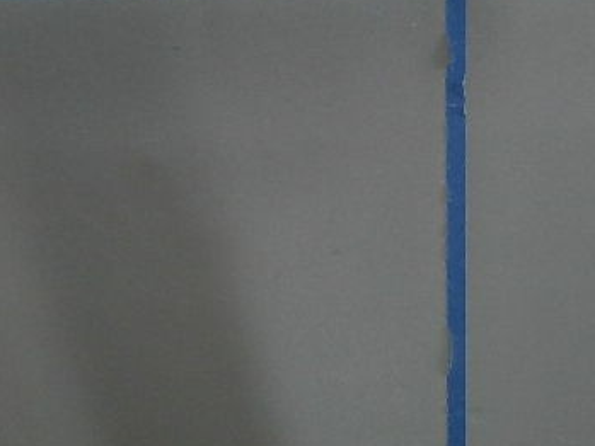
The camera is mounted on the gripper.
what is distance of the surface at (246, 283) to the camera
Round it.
around 41 centimeters
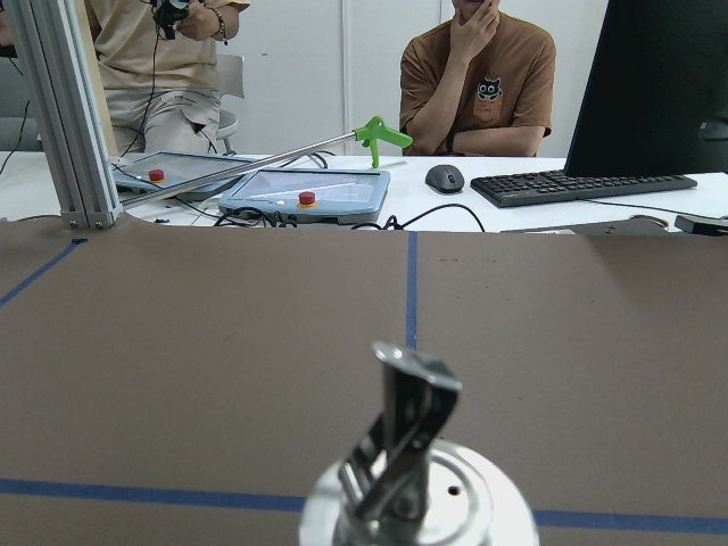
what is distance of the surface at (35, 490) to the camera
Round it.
around 32 centimeters
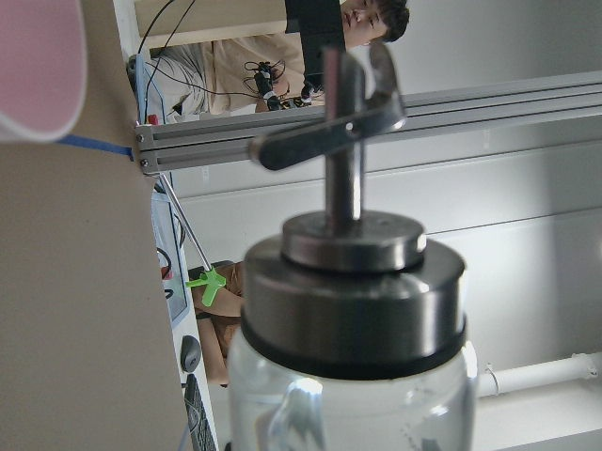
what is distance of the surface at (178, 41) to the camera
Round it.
around 120 centimeters
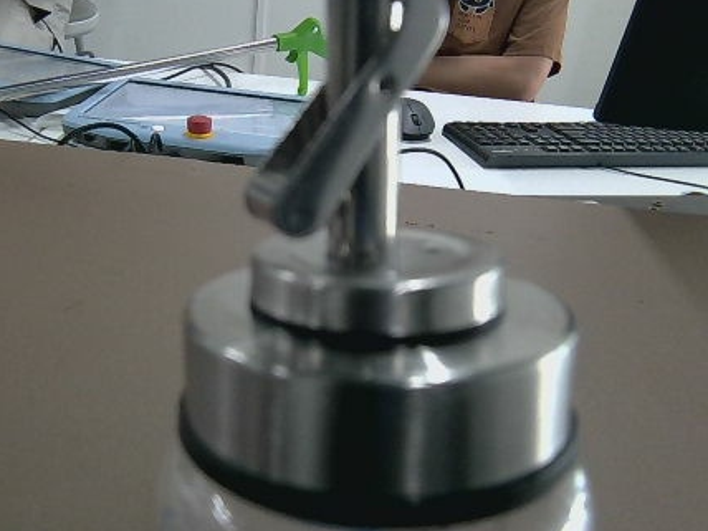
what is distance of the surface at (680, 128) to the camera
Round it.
around 73 centimeters
